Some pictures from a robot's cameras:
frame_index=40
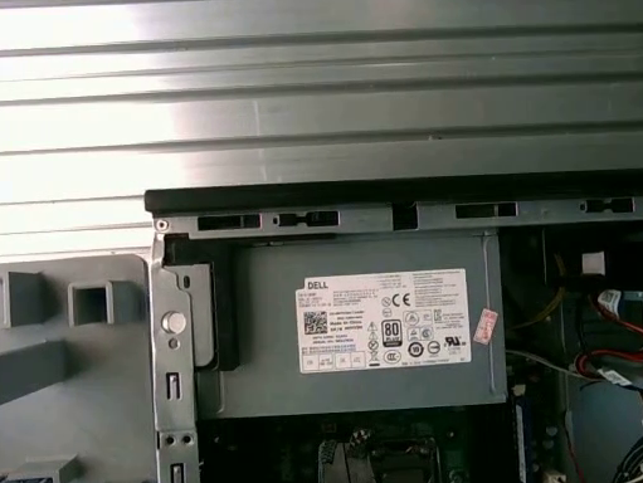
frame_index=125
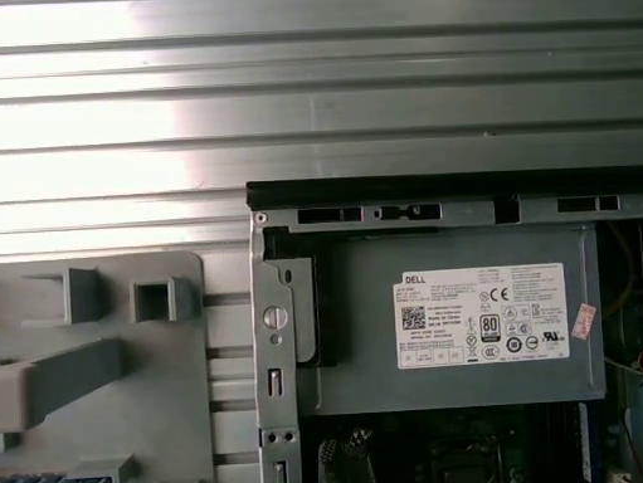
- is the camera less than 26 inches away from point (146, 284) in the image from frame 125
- yes
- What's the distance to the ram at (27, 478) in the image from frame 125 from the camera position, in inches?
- Approximately 13.5 inches.
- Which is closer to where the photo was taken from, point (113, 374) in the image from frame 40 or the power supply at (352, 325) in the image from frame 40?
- The power supply at (352, 325) in the image from frame 40 is nearer.
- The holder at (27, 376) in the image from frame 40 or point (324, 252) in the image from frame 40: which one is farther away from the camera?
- The holder at (27, 376) in the image from frame 40.
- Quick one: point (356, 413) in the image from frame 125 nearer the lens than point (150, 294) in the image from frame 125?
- yes
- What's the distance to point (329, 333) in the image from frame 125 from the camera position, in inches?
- Close to 8.4 inches.
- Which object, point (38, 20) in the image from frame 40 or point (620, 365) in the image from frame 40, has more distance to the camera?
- The more distant is point (38, 20) in the image from frame 40.
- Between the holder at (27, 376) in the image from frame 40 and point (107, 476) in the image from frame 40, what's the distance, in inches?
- My estimate is 4.0 inches.
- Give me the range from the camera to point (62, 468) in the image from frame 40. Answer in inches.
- Somewhere near 13.3 inches.
